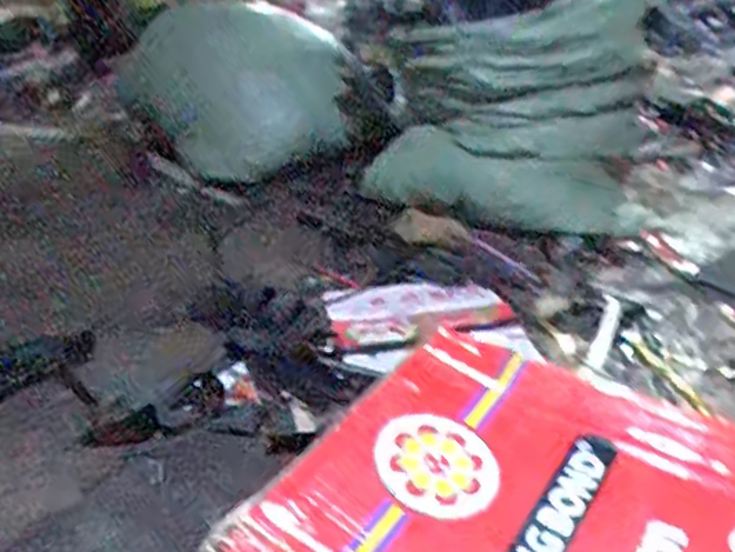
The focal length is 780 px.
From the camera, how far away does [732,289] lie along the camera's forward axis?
1.509 metres

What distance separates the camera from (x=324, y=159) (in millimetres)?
1923

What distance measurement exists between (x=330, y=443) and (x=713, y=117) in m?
2.086

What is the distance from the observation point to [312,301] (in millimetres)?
1414

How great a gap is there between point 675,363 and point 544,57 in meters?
0.682

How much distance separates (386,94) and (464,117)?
0.598m

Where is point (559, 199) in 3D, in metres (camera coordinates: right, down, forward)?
(0.409, -0.163, 1.666)

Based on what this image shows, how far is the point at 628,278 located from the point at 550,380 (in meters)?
1.152

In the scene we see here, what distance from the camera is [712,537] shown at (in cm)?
37.9

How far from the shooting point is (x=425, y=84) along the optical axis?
1696 millimetres

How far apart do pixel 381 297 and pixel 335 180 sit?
58.3 cm

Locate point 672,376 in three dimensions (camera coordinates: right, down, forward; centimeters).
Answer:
(49.0, 16.1, 125.8)

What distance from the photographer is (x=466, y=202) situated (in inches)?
64.75

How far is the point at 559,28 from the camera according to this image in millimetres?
1573

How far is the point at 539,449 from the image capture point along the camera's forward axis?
16.84 inches

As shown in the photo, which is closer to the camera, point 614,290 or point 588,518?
point 588,518

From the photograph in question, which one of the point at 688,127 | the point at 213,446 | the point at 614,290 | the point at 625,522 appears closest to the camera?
the point at 625,522

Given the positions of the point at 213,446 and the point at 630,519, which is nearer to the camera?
the point at 630,519

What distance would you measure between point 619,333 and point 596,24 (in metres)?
0.647

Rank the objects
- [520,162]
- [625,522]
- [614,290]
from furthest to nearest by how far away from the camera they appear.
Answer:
1. [520,162]
2. [614,290]
3. [625,522]

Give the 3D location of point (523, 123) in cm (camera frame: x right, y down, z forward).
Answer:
(32.5, -31.8, 162.7)

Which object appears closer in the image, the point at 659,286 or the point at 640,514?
the point at 640,514

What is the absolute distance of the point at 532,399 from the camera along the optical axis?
456mm
